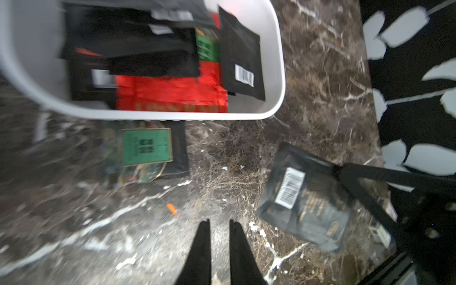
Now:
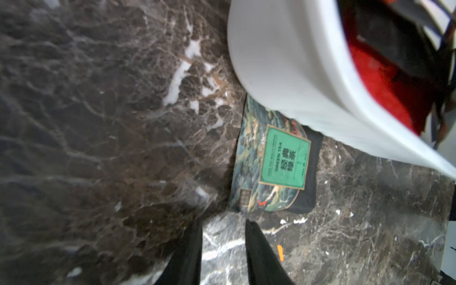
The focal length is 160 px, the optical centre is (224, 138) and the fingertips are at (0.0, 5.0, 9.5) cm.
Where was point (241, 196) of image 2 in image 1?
[110, 178]
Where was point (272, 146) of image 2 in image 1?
[128, 141]
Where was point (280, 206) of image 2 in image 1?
[151, 177]
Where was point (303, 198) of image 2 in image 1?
[173, 167]
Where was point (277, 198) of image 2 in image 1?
[143, 172]
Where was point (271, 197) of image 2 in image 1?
[137, 173]
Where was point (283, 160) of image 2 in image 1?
[141, 147]
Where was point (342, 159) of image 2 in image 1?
[214, 131]
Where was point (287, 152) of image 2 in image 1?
[143, 141]
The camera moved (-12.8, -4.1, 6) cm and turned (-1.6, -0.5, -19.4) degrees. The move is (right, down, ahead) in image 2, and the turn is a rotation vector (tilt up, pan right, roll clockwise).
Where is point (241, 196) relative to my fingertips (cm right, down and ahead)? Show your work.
In image 1: (110, 178)
Lens distortion: small
With the camera's turn undone = (110, 178) rotated by (1.6, 0.5, 19.4) degrees = (106, 134)
Shift in x = 106 - 241 = -135 px
Pixels from centre = 106 - 224 = -118 px
Depth = (focal length · move right - pixels from centre · move ahead) / shift = (160 · (-12.8) - (-118) · 6) / (-135) = (-2048 - (-708)) / (-135) = -1340 / (-135) = 9.9 cm
Right of the camera ≈ 1.1 cm
Down from the camera ≈ 3.4 cm
Offset = (right, down, depth) - fingertips = (1.1, 3.4, 9.9) - (0.0, 5.0, 9.5) = (1.1, -1.6, 0.4) cm
Is that point where the fingertips would close? maybe
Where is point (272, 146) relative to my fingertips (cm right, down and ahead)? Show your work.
In image 1: (128, 141)
Lens distortion: small
With the camera's turn undone = (128, 141) rotated by (1.6, 0.5, 19.4) degrees = (135, 105)
Shift in x = 135 - 272 = -137 px
Pixels from centre = 135 - 224 = -89 px
Depth = (focal length · move right - pixels from centre · move ahead) / shift = (160 · (-12.8) - (-89) · 6) / (-137) = (-2048 - (-534)) / (-137) = -1514 / (-137) = 11.1 cm
Right of the camera = (x - centre x) · depth / focal length = (272 - 224) · 11.1 / 160 = 3.3 cm
Down from the camera = (y - centre y) · depth / focal length = (146 - 138) · 11.1 / 160 = 0.6 cm
Offset = (right, down, depth) - fingertips = (3.3, 0.6, 11.1) - (0.0, 5.0, 9.5) = (3.3, -4.4, 1.6) cm
Is that point where the fingertips would close? no
